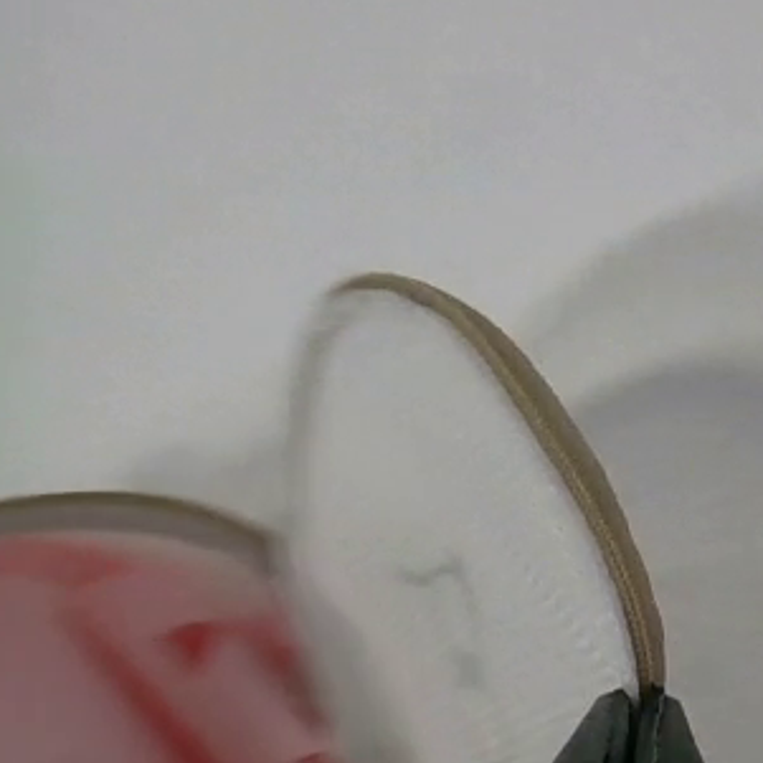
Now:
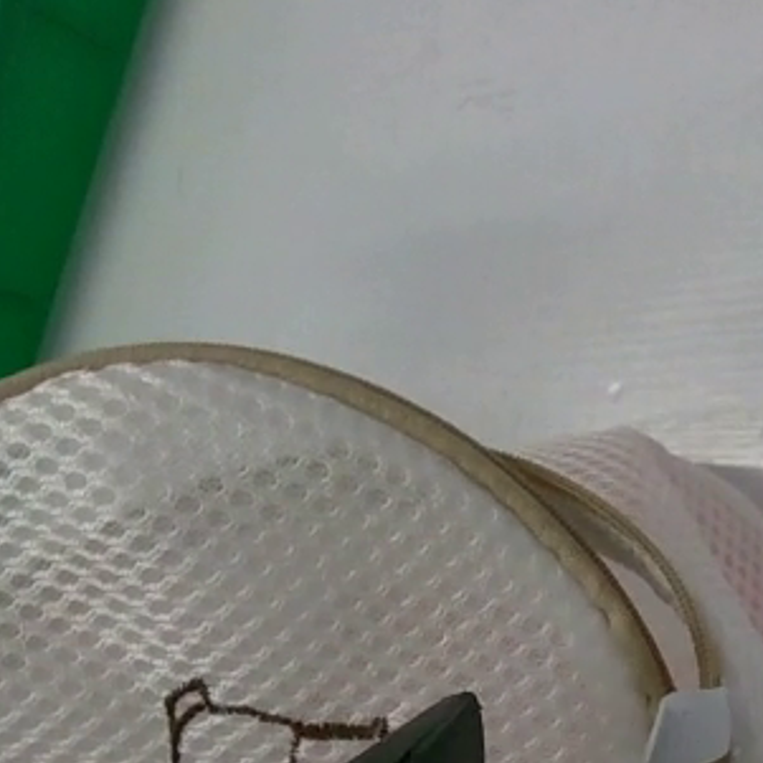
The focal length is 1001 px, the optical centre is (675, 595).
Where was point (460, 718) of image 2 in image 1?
on the gripper
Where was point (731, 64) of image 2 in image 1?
[299, 69]
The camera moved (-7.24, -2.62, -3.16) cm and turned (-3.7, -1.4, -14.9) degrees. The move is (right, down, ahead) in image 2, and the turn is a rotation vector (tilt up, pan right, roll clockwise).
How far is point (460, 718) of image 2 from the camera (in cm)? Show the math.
Match in image 1: it moves with the camera, so can't triangulate
Depth by eye ≈ 13.5 cm
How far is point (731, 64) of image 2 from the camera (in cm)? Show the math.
Match in image 1: (299, 69)
Lens distortion: small
Without the rotation = (299, 69) rotated by (3.7, 1.4, 14.9) degrees = (473, -92)
Parallax in x = 473 − 731 = -258 px
Pixels from centre = 473 − 675 = -202 px
Depth = (focal length × move right − pixels from centre × move ahead) / parallax = (1001 × (-7.24) − (-202) × (-3.16)) / (-258) = (-7247.24 − 638.32) / (-258) = -7885.56 / (-258) = 30.6 cm
